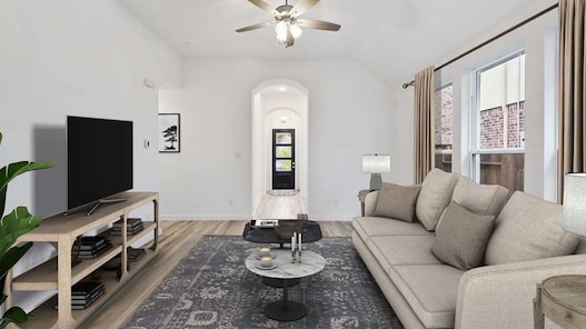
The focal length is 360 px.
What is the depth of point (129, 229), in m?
3.44
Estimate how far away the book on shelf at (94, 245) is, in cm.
272.1
